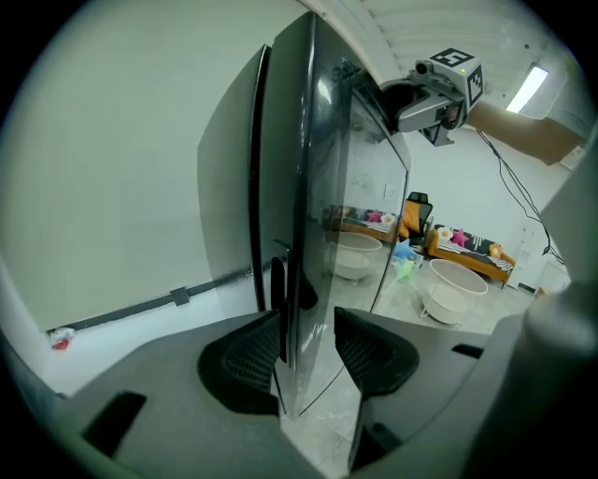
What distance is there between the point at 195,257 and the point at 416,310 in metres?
1.75

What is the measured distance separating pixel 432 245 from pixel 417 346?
3044 millimetres

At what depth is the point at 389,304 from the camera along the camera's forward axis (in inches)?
45.38

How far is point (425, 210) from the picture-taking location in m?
1.85

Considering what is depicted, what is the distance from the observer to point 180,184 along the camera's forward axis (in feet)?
1.45

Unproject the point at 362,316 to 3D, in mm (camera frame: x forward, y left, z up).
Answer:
(79, -37, -49)

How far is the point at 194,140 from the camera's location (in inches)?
16.39

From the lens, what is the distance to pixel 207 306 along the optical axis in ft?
2.05

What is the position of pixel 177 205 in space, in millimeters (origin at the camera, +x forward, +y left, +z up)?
(456, 518, 140)

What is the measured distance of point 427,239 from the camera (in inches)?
92.81

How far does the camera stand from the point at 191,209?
19.80 inches

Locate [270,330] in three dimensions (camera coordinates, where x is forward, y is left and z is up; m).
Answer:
(0.077, 0.020, -0.056)

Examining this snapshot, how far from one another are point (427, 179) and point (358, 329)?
3490 millimetres

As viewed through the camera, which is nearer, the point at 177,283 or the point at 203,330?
the point at 203,330

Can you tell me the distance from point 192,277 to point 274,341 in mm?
749

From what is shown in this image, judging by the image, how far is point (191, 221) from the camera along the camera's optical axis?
518mm

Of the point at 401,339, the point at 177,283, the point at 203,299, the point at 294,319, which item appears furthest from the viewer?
the point at 203,299

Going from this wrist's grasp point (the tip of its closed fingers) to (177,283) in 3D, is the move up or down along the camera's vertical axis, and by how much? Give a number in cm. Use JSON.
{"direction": "down", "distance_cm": 16.4}

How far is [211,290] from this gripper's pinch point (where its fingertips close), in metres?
0.85

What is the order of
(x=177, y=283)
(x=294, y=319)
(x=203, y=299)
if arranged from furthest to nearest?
(x=203, y=299) → (x=177, y=283) → (x=294, y=319)

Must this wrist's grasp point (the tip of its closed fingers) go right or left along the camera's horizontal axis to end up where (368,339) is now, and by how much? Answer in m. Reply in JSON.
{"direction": "right", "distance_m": 0.024}

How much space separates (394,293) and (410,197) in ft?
5.66

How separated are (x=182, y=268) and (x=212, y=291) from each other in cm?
24.3

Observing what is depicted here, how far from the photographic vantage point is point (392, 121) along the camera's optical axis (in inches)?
4.64

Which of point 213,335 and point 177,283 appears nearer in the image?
point 213,335

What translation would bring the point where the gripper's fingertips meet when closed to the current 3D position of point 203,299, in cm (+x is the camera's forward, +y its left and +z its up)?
(53.5, 55.8, -27.8)

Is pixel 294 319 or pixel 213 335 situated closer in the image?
pixel 213 335
